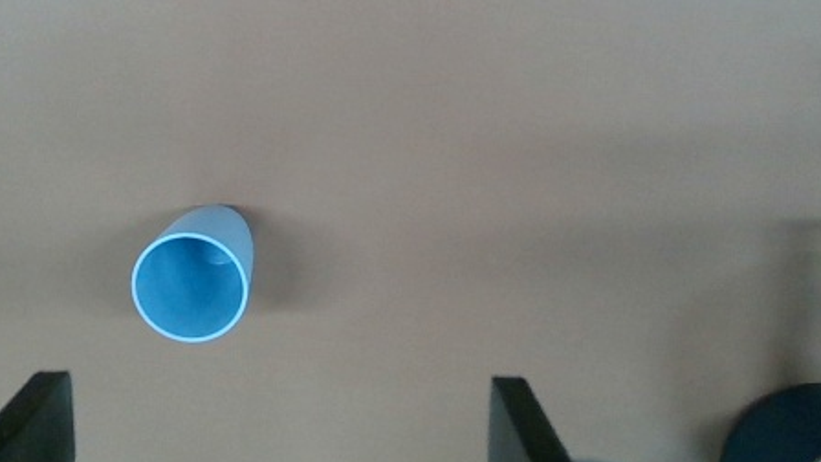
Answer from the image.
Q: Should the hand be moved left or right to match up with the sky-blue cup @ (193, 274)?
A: left
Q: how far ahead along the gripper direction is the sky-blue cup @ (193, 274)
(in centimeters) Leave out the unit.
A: 37.5
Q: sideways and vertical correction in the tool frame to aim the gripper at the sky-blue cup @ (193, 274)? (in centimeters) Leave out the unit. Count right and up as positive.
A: (-9.4, -9.1)
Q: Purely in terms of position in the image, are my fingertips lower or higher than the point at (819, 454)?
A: higher
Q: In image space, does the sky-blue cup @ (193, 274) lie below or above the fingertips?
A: above
